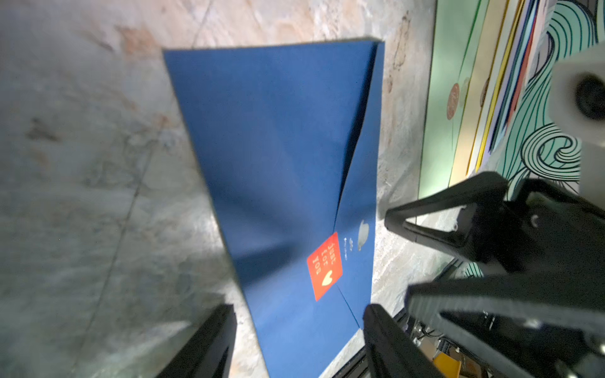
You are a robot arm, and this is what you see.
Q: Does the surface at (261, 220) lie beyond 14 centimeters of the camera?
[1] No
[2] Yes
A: 1
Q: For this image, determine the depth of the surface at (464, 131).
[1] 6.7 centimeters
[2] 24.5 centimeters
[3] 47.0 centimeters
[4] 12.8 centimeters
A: 2
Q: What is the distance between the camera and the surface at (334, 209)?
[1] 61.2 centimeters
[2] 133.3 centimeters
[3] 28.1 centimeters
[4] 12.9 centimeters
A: 4
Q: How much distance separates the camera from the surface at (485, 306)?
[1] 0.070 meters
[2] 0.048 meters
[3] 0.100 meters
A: 3
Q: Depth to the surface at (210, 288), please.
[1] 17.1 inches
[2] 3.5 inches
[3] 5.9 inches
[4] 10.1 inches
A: 2
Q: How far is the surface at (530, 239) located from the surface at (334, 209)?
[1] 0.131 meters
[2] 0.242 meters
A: 1
